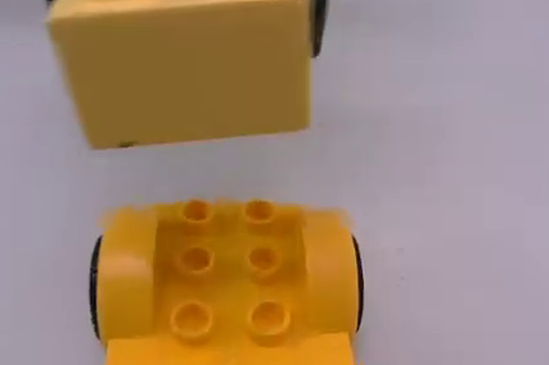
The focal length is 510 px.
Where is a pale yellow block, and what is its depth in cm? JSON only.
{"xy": [187, 68], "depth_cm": 6.7}
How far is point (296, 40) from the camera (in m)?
0.066
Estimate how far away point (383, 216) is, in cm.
16.8
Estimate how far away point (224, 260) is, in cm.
11.6
